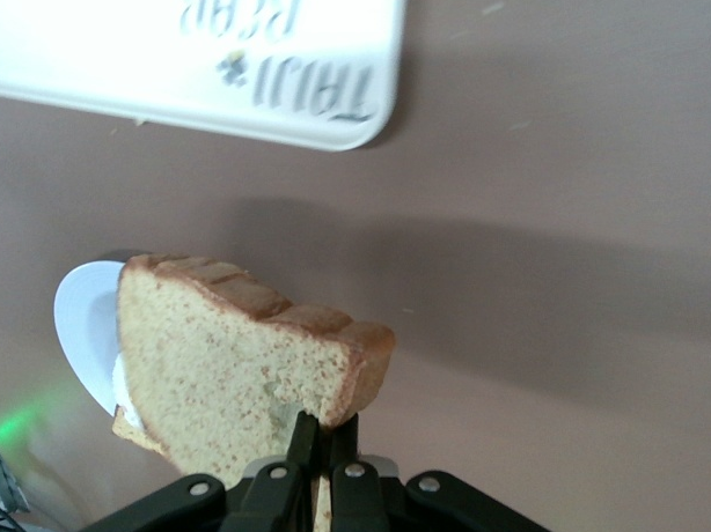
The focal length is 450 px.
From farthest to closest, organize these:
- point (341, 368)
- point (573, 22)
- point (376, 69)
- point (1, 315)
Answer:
point (1, 315) → point (376, 69) → point (573, 22) → point (341, 368)

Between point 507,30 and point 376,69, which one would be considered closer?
point 507,30

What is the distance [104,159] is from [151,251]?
8.2 cm

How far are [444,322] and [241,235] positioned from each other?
0.164 m

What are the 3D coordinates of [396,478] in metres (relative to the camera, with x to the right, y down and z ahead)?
(0.011, 0.058, 0.121)

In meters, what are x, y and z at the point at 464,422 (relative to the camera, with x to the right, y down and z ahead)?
(0.085, 0.121, 0.344)

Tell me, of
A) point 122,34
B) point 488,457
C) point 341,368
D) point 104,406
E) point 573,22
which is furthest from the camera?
point 104,406

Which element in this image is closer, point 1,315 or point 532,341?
point 532,341

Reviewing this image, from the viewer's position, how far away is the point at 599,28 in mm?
212

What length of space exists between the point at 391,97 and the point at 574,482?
0.307 metres

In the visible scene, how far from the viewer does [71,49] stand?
323 millimetres

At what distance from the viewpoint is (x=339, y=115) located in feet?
0.887

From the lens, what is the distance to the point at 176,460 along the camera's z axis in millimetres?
187

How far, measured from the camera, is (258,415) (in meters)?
0.161

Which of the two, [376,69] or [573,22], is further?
[376,69]

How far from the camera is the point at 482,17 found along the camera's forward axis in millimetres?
227

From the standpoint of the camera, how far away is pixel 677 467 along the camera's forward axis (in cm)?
29.6

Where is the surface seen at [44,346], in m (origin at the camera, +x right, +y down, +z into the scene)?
(-0.361, 0.094, 0.517)

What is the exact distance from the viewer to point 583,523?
34.6 centimetres

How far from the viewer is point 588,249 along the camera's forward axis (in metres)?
0.256

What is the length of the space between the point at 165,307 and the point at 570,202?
0.215m

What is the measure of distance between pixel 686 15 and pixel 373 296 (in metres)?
0.227

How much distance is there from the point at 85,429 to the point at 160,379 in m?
0.495
